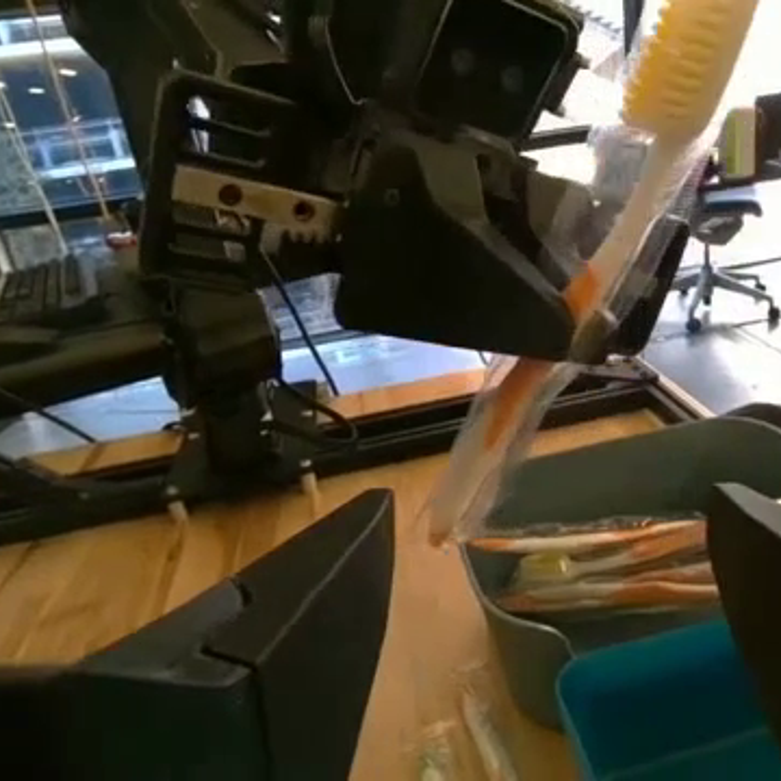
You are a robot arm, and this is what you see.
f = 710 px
> Pushing the blue bin at (660, 703) rightward: does that bring it nearer the image centre?
no
> To put the grey bin at (649, 474) at the image centre by turning the camera, should the camera turn right or left?
right
> If this photo were cropped to just its right half, would most of the grey bin at (649, 474) survive the crop?
yes
> Which vertical line of a 3x3 composition grid lies closer to the blue bin at (660, 703): right or left?
right
